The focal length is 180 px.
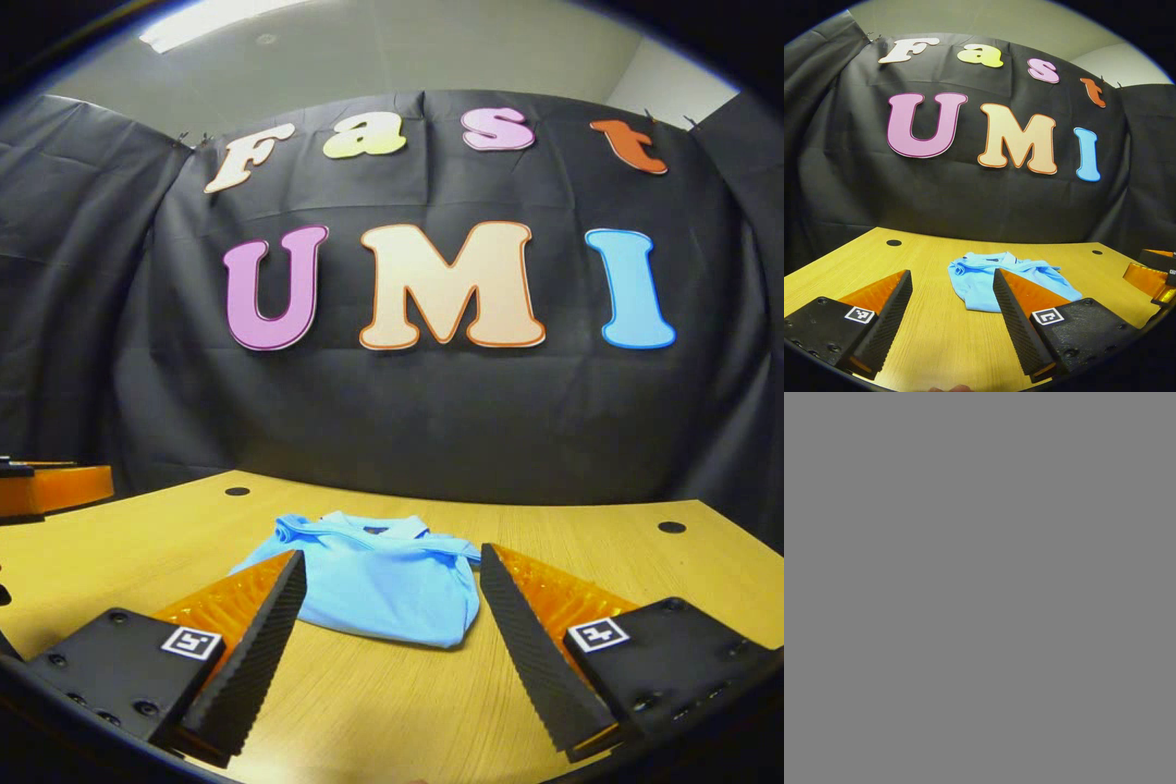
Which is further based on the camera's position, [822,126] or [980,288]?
[822,126]

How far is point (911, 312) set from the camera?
0.732 ft

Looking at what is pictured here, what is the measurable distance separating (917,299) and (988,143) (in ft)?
1.935

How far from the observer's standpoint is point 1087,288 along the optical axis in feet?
1.087

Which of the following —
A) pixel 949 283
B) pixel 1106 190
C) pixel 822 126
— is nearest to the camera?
pixel 949 283

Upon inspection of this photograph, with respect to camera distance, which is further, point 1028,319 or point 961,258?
point 961,258

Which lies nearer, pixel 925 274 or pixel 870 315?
pixel 870 315

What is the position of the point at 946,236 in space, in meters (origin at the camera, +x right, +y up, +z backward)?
(-0.129, -0.178, -0.644)

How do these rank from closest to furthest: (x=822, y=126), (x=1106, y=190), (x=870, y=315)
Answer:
1. (x=870, y=315)
2. (x=822, y=126)
3. (x=1106, y=190)

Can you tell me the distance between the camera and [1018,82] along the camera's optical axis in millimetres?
616

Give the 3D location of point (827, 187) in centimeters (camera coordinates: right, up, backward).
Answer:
(-64.2, 4.5, -52.9)

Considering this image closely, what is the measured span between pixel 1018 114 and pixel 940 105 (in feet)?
1.020

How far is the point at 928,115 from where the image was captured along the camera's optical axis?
1.905 ft

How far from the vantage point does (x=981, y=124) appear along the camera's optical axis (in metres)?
0.611

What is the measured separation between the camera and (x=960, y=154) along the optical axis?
0.612m

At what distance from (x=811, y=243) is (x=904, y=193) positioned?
0.612 meters

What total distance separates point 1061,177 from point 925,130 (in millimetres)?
585

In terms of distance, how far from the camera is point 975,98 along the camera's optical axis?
0.598 metres

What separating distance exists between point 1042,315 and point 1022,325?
0.039 ft

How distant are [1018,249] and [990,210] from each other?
19.8 centimetres

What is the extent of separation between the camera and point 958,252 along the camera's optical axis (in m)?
0.523

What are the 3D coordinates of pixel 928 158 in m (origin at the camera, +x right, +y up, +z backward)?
(-0.185, 0.158, -0.601)

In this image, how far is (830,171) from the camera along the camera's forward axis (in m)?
0.528
